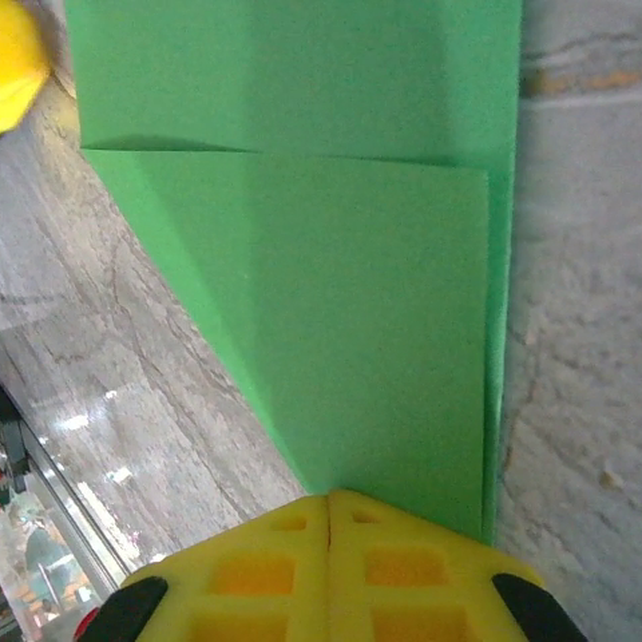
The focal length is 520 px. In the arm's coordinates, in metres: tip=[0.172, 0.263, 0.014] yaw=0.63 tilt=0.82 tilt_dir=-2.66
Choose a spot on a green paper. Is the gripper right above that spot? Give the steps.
Green paper: at (329, 274)
Where the gripper would land: (338, 513)
Error right in the picture ≈ 0.002 m
Error up in the picture ≈ 0.045 m
Picture right, in the arm's axes = (cos(yaw), sin(yaw)) = (cos(0.63), sin(0.63)) = (0.808, 0.589)
Picture up, in the arm's axes = (-sin(yaw), cos(yaw)) = (-0.589, 0.808)
Move = error right × picture right + error up × picture up = 0.002 × (0.808, 0.589) + 0.045 × (-0.589, 0.808) = (-0.025, 0.038) m
Target = tip + move = (0.172, 0.263) + (-0.025, 0.038) = (0.147, 0.301) m
Distance to move = √((-0.025)² + 0.038²) = 0.045 m
Lined up (within 0.02 m)? 0.045 ≥ 0.02, so no
